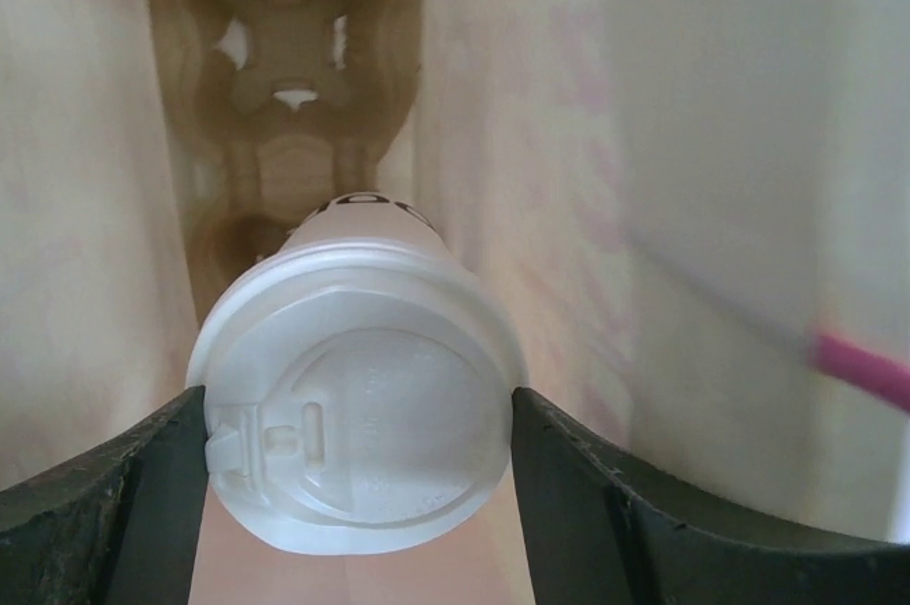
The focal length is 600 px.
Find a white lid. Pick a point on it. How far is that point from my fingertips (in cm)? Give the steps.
Where the fingertips would meet: pixel (364, 400), depth: about 14.9 cm
White lid: pixel (357, 369), depth: about 12.8 cm
Ahead = object depth - fingertip depth = 12.8 - 14.9 = -2.1 cm
Right of the fingertips: about -0.1 cm
Down from the fingertips: about -0.9 cm
Total distance = sqrt(ahead^2 + right^2 + down^2) = sqrt((-2.1)^2 + (-0.1)^2 + (-0.9)^2) = 2.3 cm
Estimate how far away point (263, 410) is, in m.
0.130
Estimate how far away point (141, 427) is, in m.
0.112
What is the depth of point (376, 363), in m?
0.128
